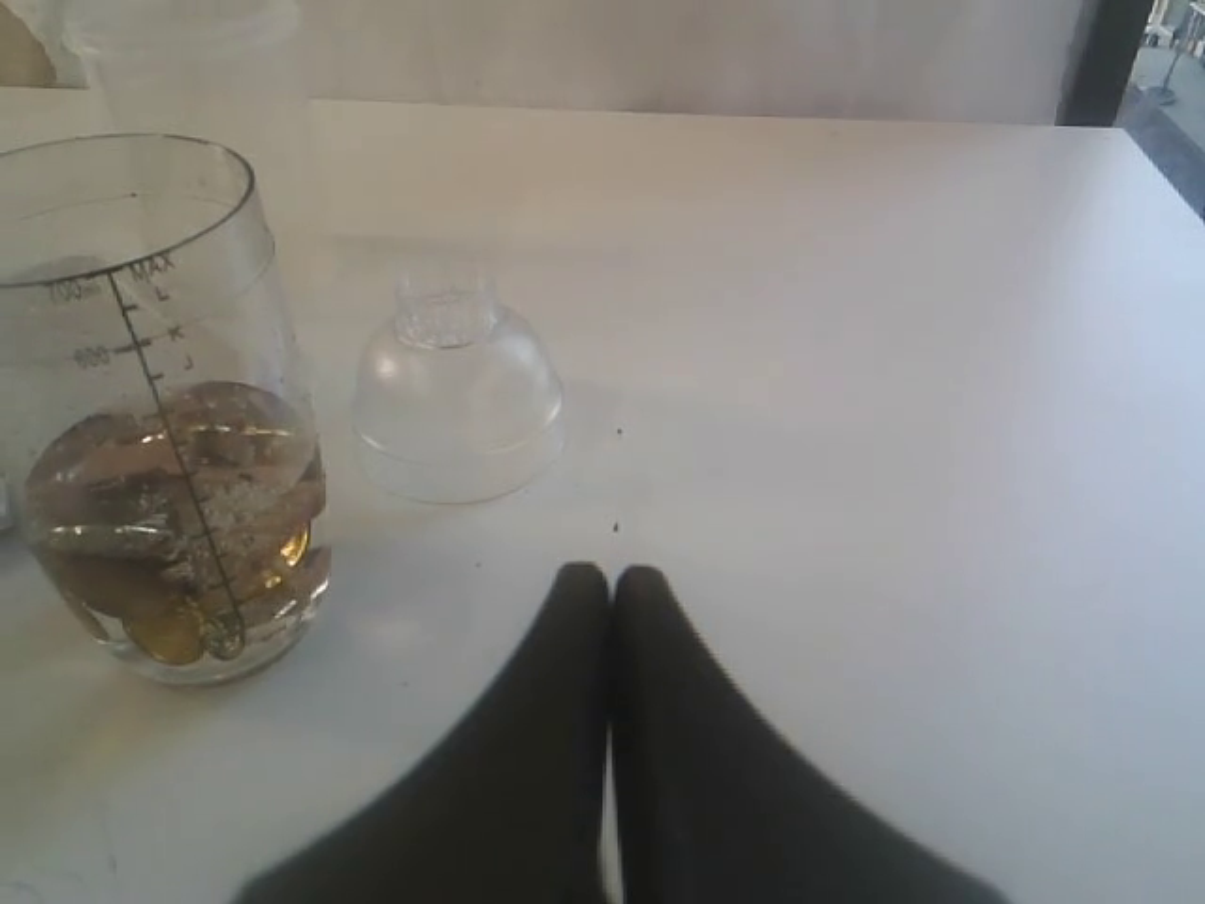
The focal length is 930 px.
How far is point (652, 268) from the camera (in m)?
0.521
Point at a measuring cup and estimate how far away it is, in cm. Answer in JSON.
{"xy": [160, 460], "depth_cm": 23.9}
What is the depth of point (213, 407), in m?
0.240
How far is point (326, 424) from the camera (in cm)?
40.8
